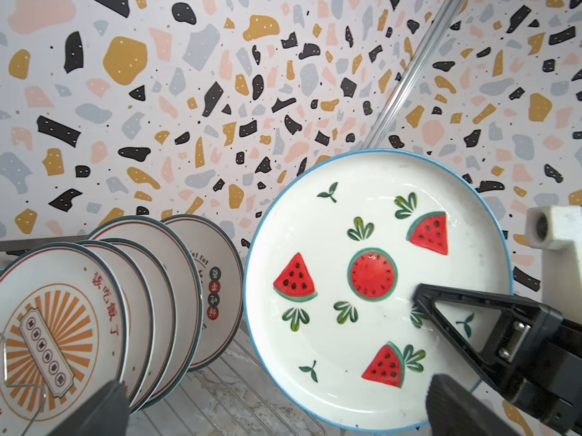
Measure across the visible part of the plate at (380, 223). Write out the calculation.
Actual span ≈ 20.6 cm
Edges: (325, 420), (422, 157)
Span in pixels = √((422 − 325)² + (420 − 157)²) = 280 px
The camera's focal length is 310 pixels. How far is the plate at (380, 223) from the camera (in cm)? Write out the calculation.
Depth = focal length × actual span ÷ span in pixels = 310 × 20.6 ÷ 280 = 22.8 cm
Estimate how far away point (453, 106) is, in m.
0.763
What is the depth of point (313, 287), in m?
0.248
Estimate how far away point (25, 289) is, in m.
0.308
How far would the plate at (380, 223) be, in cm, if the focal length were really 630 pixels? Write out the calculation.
Depth = focal length × actual span ÷ span in pixels = 630 × 20.6 ÷ 280 = 46.4 cm
